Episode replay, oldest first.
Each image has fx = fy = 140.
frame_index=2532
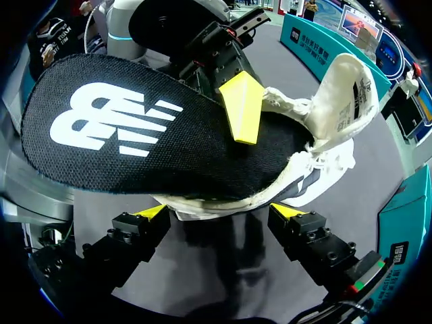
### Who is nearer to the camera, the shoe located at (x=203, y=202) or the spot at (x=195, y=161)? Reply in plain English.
Between the shoe located at (x=203, y=202) and the spot at (x=195, y=161), the one closer to the camera is the spot at (x=195, y=161).

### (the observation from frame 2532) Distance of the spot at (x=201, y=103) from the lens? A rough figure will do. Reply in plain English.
Along the camera's viewing axis, the spot at (x=201, y=103) is 3 inches out.

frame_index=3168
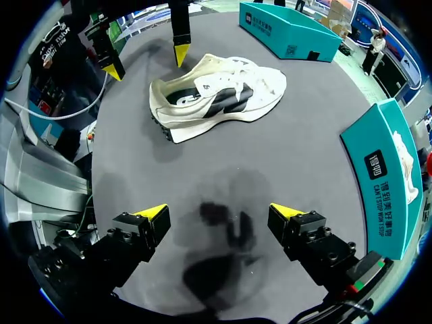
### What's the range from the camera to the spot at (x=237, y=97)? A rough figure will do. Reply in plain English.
From the lens, the spot at (x=237, y=97) is about 9 inches away.

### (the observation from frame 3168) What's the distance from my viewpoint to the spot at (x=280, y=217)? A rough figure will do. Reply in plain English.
The camera is separated from the spot at (x=280, y=217) by 4 inches.

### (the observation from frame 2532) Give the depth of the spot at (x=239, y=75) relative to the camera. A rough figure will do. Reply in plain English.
The spot at (x=239, y=75) is at a depth of 3 inches.

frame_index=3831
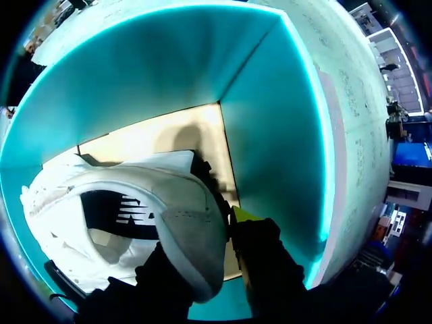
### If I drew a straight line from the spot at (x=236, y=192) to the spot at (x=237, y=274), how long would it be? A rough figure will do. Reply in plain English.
Measured point to point, the spot at (x=236, y=192) and the spot at (x=237, y=274) are 6 inches apart.

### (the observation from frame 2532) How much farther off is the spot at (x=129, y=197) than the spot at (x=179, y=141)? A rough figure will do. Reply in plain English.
Compared with the spot at (x=179, y=141), the spot at (x=129, y=197) is farther from the lens by 5 inches.

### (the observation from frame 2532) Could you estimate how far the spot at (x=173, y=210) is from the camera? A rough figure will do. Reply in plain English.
Seen from the camera, the spot at (x=173, y=210) lies at a depth of 7 inches.

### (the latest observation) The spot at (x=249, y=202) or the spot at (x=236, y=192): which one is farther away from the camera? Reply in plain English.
Comparing the spot at (x=249, y=202) with the spot at (x=236, y=192), the object at greater depth is the spot at (x=236, y=192).

